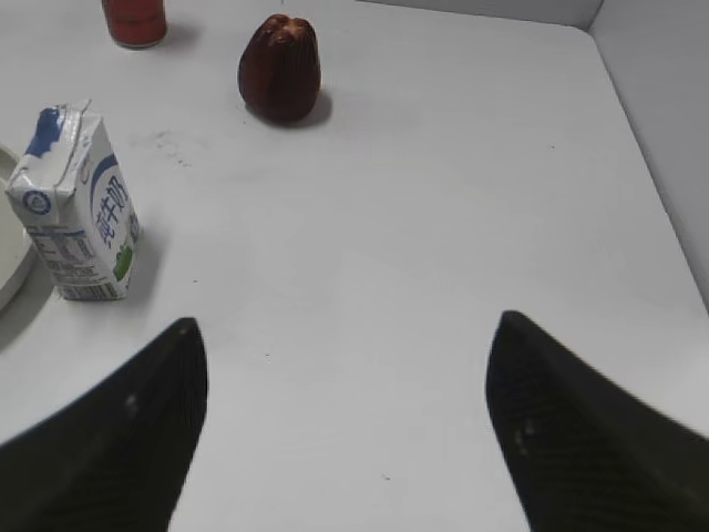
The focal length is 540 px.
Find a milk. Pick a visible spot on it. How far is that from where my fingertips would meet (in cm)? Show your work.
Where the fingertips would meet: at (351, 359), depth ~ 12.1 cm
Milk: at (79, 203), depth ~ 30.1 cm
Forward = object depth - fingertip depth = 30.1 - 12.1 = 18.0 cm
Right of the fingertips ~ -15.2 cm
Down from the fingertips ~ -4.9 cm
Distance = sqrt(forward**2 + right**2 + down**2) = sqrt(18.0**2 + (-15.2)**2 + (-4.9)**2) = 24.1 cm
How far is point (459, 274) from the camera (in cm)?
41.2
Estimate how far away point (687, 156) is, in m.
0.476
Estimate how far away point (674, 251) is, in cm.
44.9
